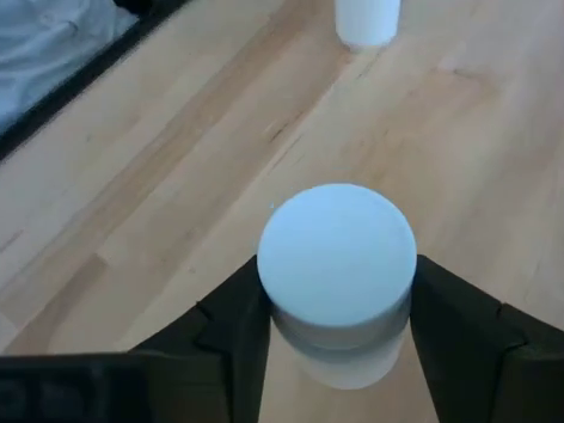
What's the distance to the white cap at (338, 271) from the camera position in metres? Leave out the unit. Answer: 0.087
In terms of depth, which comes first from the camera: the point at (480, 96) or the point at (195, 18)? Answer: point at (480, 96)
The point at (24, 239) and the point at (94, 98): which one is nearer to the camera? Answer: point at (24, 239)
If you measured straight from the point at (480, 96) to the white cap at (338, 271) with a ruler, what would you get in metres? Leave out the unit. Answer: 0.188
